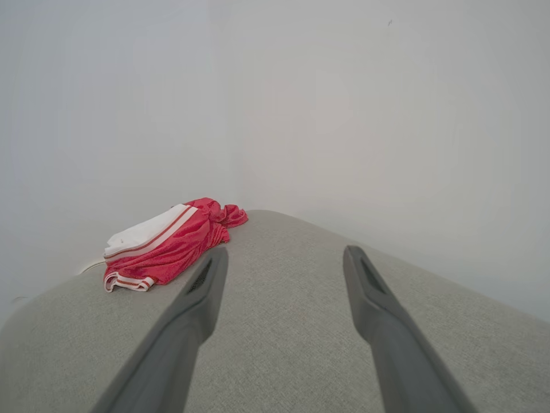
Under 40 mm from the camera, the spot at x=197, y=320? no
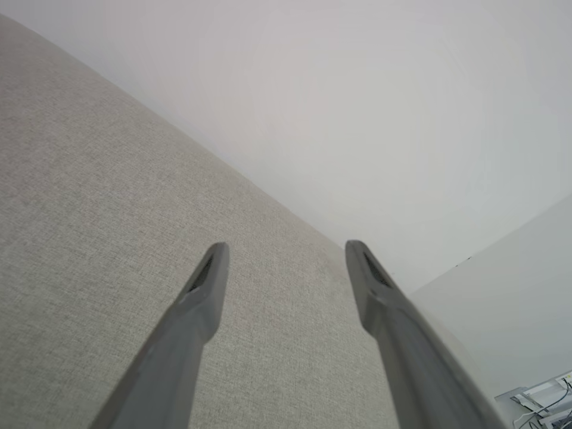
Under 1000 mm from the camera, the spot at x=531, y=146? yes
